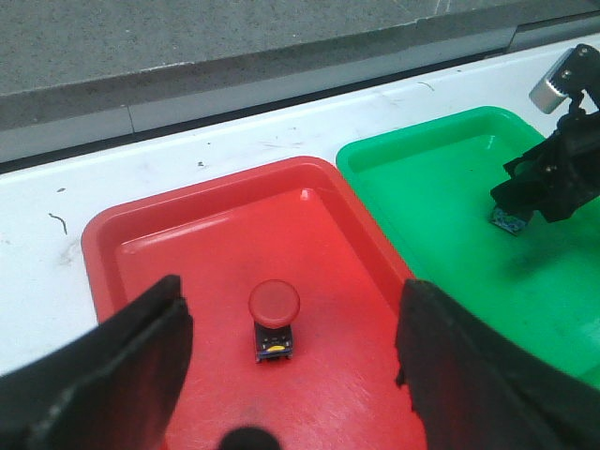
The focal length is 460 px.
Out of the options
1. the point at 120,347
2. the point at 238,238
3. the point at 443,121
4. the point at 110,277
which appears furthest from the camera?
the point at 443,121

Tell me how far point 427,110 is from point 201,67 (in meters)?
0.312

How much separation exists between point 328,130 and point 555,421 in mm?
542

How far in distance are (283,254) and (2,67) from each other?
0.340 metres

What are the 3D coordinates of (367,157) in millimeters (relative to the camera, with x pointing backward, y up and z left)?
(-536, 55, -77)

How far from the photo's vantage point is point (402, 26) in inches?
23.43

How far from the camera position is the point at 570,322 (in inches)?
17.00

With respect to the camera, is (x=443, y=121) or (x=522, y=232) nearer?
(x=522, y=232)

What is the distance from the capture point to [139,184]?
0.506 metres

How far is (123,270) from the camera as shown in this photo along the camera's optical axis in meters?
0.432

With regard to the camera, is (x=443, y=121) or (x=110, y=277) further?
(x=443, y=121)

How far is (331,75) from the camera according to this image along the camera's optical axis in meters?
0.618

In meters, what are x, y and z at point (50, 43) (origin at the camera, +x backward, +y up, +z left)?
(-0.498, 0.173, 0.269)

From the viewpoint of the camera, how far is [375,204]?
1.556 ft

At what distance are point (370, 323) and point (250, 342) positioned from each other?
0.354 feet

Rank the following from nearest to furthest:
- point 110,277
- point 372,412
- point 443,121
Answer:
point 372,412
point 110,277
point 443,121

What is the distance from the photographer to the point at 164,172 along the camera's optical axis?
52.2 cm

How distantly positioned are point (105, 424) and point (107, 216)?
393 mm

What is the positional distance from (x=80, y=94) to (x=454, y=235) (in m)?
0.414

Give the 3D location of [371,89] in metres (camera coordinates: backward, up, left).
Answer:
(-0.657, 0.163, -0.101)

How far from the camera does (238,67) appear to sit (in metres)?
0.531

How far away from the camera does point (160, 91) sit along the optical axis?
0.510 m

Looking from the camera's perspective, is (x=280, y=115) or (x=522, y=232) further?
(x=280, y=115)
